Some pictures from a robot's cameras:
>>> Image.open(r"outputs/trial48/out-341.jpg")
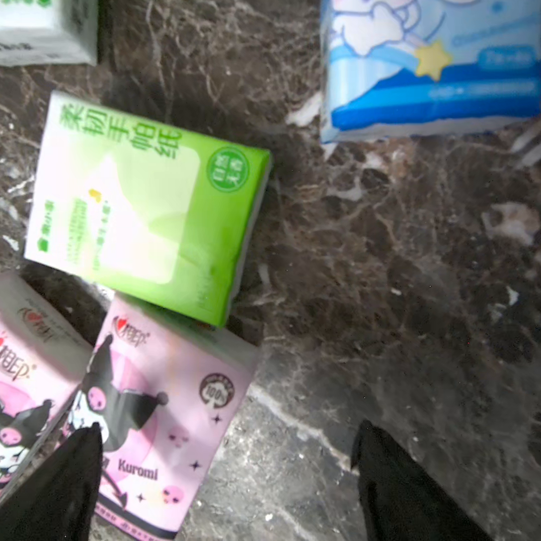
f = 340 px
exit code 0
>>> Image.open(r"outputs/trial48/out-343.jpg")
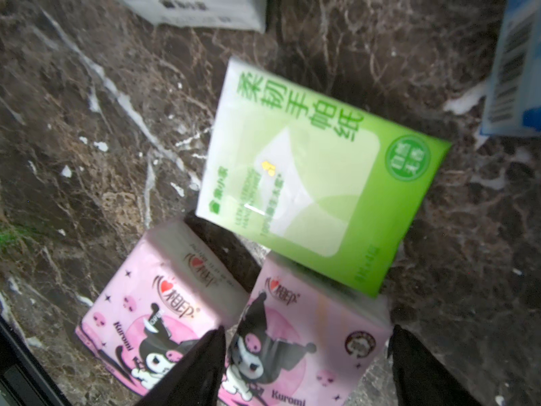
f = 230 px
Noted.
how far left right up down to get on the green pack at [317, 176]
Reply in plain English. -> Move 0.3 centimetres right and 6.4 centimetres up to align with the green pack at [317, 176].
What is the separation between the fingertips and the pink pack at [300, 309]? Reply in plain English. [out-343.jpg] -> roughly 2.0 centimetres
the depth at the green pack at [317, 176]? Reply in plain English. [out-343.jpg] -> Looks like 7.2 centimetres.
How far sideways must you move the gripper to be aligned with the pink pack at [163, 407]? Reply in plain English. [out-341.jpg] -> Probably 2.0 centimetres left.
